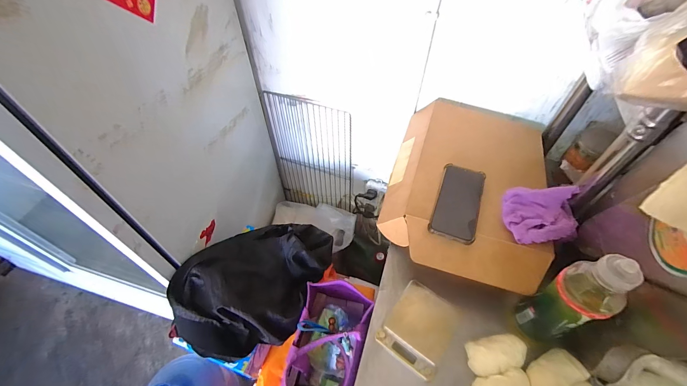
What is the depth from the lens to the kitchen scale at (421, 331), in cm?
49.2
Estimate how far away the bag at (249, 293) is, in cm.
71.1
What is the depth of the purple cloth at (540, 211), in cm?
51.8
